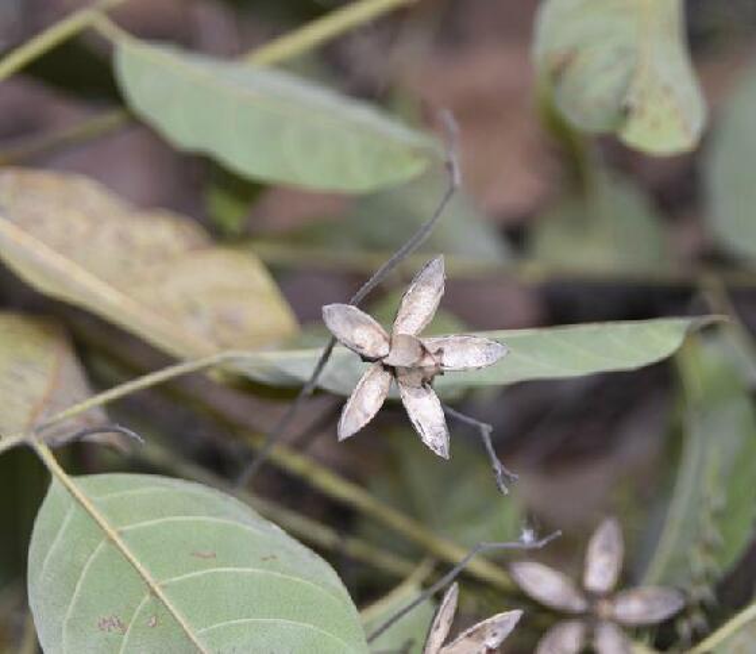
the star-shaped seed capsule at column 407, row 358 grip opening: 1 inch
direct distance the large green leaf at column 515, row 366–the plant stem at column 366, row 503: 3 inches
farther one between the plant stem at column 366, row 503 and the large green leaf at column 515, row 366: The plant stem
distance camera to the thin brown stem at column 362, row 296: 11 inches
